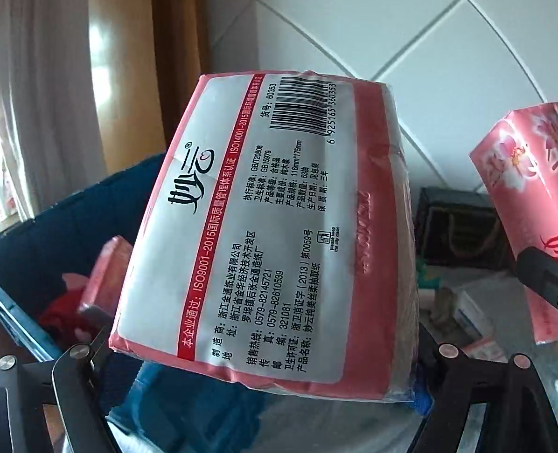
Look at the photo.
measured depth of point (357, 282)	8 cm.
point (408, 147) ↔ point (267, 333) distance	79 cm.
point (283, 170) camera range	9 cm.
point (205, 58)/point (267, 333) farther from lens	Point (205, 58).
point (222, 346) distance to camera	7 cm.
